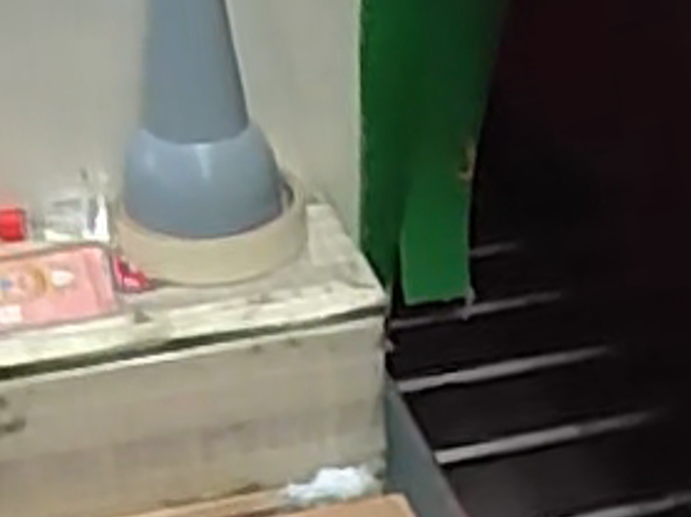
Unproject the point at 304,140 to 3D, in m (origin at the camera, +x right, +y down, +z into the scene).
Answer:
(-0.019, -0.055, 0.735)

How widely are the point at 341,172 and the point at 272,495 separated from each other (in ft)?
0.557

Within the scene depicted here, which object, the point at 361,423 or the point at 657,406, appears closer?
the point at 361,423

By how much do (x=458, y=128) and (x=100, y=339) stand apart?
22.5 cm

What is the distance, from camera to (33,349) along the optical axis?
2.074 feet

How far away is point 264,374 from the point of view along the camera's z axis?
2.150 ft

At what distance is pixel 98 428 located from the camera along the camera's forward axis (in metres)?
0.642

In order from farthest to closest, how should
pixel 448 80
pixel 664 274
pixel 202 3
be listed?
pixel 664 274 → pixel 448 80 → pixel 202 3

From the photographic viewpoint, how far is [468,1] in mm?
739

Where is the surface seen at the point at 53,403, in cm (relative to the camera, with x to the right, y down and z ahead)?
(-11.9, 5.9, 63.5)

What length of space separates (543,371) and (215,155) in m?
0.266

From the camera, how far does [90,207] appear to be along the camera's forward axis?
709mm

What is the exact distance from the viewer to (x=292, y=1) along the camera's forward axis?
691 millimetres

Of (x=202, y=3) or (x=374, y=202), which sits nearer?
(x=202, y=3)

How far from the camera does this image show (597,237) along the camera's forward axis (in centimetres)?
94.8

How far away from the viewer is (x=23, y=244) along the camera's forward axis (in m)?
0.701

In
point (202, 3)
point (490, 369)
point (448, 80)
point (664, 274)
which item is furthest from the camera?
point (664, 274)

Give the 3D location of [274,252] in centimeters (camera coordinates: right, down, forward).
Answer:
(-3.1, -0.3, 68.0)

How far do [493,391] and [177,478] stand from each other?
24.1 cm

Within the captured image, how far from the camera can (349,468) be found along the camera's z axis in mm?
674

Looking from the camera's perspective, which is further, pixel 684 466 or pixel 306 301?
pixel 684 466

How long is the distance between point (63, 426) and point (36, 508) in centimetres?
3.8

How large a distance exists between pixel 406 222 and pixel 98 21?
0.205 meters
